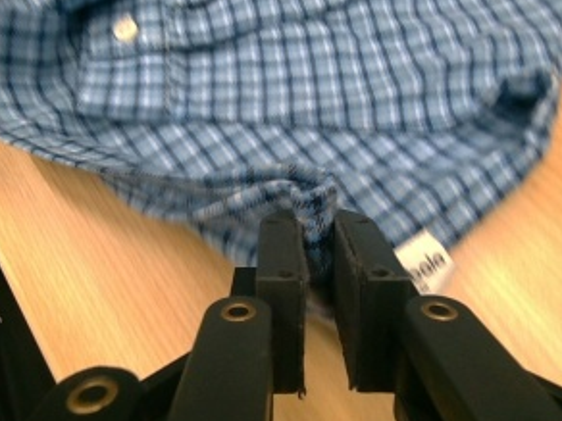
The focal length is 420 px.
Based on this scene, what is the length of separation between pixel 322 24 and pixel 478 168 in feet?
0.32

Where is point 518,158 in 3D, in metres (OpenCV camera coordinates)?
(0.092, -0.020, 0.162)

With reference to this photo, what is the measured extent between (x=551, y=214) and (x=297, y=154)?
0.326ft

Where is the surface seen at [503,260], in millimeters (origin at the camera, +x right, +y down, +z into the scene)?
(80, 18, 151)

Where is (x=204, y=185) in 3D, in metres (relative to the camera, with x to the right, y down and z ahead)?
(-0.023, -0.008, 0.128)

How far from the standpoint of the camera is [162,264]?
0.490 ft

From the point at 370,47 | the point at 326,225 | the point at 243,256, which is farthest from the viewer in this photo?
the point at 370,47

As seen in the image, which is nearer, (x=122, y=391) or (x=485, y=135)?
(x=122, y=391)

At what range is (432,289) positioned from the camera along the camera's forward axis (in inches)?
5.67

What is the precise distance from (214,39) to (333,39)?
54 millimetres

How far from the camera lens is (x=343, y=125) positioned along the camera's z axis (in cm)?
17.2

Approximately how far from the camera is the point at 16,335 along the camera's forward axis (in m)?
0.20

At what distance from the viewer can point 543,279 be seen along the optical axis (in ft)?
0.49

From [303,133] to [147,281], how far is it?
8.4 cm

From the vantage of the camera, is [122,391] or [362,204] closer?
[122,391]

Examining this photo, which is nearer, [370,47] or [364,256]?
[364,256]

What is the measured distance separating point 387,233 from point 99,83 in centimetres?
12.8

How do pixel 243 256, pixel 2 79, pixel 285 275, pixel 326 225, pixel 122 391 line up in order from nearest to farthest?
pixel 122 391, pixel 285 275, pixel 326 225, pixel 243 256, pixel 2 79

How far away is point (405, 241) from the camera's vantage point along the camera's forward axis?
0.15m

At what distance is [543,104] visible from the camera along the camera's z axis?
0.16m

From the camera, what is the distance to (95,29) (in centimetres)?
17.9

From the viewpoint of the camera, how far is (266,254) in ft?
0.27

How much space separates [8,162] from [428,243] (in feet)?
0.54
